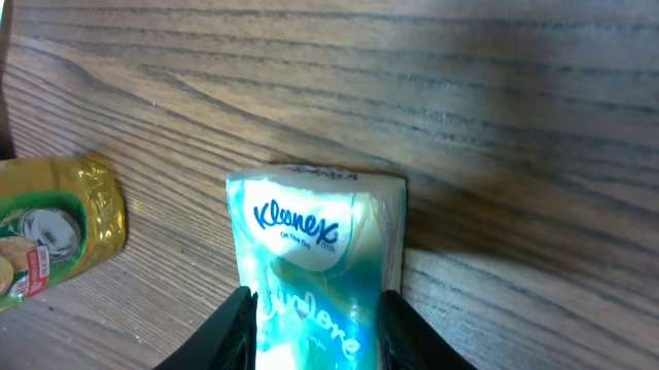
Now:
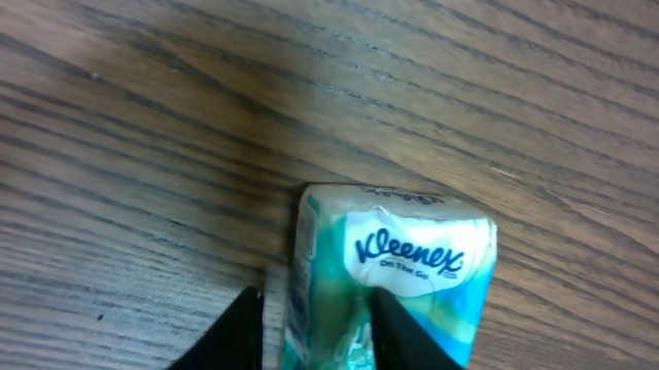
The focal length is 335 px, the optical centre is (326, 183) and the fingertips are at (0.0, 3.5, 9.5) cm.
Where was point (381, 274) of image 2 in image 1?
[281, 245]
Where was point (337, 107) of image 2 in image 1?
[280, 100]
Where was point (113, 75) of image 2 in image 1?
[160, 101]
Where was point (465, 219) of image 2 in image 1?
[347, 192]
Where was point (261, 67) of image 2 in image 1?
[227, 79]
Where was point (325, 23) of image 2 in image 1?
[260, 34]
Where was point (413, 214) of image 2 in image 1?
[297, 184]
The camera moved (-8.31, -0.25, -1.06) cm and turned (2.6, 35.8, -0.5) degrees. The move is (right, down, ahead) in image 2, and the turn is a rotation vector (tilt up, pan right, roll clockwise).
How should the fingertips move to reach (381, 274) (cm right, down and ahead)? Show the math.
In image 1: (281, 245)
Lens distortion: small
Corrected for the turn = (281, 245) rotated by (-2.6, -35.8, 0.5) degrees = (5, 286)
Disparity in x = 5 - 381 = -376 px
Pixels from centre = 5 - 326 = -321 px
Depth = (focal length × move right - pixels from centre × move ahead) / disparity = (335 × (-8.31) - (-321) × (-1.06)) / (-376) = (-2783.85 - 340.26) / (-376) = -3124.11 / (-376) = 8.3 cm
Right of the camera = (x - centre x) × depth / focal length = (381 - 326) × 8.3 / 335 = 1.4 cm
Down from the camera = (y - centre y) × depth / focal length = (274 - 183) × 8.3 / 335 = 2.3 cm
Offset = (right, down, depth) - fingertips = (1.4, 2.3, 8.3) - (0.0, 3.5, 9.5) = (1.4, -1.2, -1.2) cm
Is that point where the fingertips would close? maybe
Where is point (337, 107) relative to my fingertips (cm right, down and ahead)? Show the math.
In image 1: (280, 100)
Lens distortion: small
Corrected for the turn = (280, 100) rotated by (-2.6, -35.8, 0.5) degrees = (11, 88)
Disparity in x = 11 - 337 = -326 px
Pixels from centre = 11 - 326 = -315 px
Depth = (focal length × move right - pixels from centre × move ahead) / disparity = (335 × (-8.31) - (-315) × (-1.06)) / (-326) = (-2783.85 - 333.9) / (-326) = -3117.75 / (-326) = 9.6 cm
Right of the camera = (x - centre x) × depth / focal length = (337 - 326) × 9.6 / 335 = 0.3 cm
Down from the camera = (y - centre y) × depth / focal length = (107 - 183) × 9.6 / 335 = -2.2 cm
Offset = (right, down, depth) - fingertips = (0.3, -2.2, 9.6) - (0.0, 3.5, 9.5) = (0.3, -5.7, 0.1) cm
Is that point where the fingertips would close? no
